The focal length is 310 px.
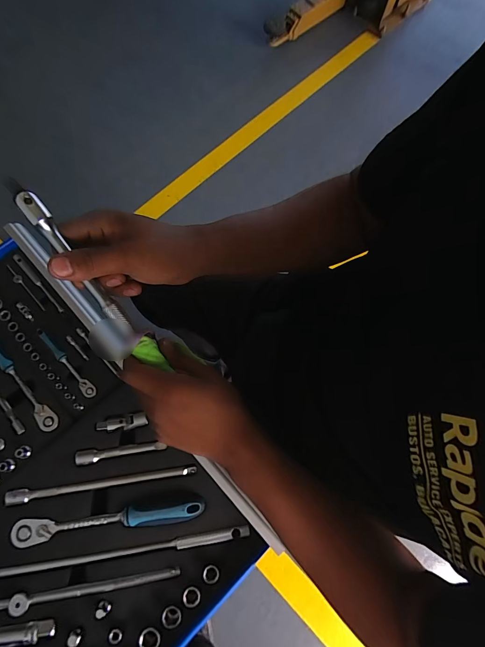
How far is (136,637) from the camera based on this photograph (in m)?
0.368

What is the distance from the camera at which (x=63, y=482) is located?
1.378 ft

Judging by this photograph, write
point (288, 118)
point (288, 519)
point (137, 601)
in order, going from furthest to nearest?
point (288, 118) → point (137, 601) → point (288, 519)

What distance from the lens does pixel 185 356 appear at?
1.036 feet

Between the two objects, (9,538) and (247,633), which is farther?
(247,633)

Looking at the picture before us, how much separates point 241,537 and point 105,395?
0.875 ft

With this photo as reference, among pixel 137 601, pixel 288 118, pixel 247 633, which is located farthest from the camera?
pixel 288 118

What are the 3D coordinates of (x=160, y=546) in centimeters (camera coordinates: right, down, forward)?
(-10.7, 29.0, 40.7)

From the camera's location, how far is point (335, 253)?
366 mm

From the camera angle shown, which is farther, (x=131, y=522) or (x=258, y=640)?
(x=258, y=640)

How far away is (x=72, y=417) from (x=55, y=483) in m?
0.085

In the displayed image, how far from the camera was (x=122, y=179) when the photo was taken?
195.5 centimetres

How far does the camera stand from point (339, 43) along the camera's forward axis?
1.892 metres

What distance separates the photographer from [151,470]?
42.9 centimetres

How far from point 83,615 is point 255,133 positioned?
1.854 metres

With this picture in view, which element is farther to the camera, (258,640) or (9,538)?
(258,640)

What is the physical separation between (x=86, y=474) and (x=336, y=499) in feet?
1.074

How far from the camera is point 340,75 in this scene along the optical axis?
5.706 ft

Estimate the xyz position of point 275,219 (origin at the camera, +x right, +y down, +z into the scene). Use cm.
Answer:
(3.7, -11.7, 35.2)

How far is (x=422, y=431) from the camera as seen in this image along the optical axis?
0.212 metres

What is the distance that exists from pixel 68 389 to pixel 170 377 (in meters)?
0.252

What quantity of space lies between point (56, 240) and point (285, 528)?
324 mm

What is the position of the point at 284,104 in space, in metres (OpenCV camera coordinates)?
(0.222, -1.165, 1.660)
